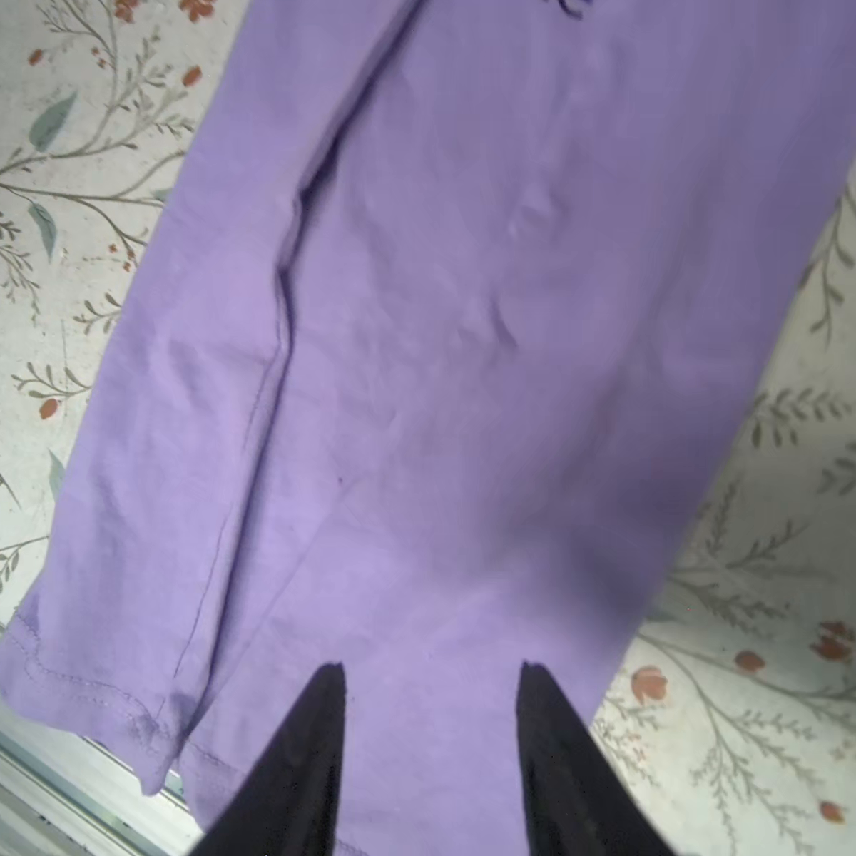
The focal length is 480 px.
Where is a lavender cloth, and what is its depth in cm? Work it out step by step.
Position in the image: (440, 346)
Endpoints: (156, 236), (710, 477)
Apparent size = √((710 - 156)² + (477 - 236)²) = 604 px
True size ≈ 22.9 cm
Depth = focal length × true size / apparent size = 480 × 22.9 / 604 = 18.2 cm
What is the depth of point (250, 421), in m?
0.19
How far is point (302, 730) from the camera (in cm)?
7.4
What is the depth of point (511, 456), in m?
0.17
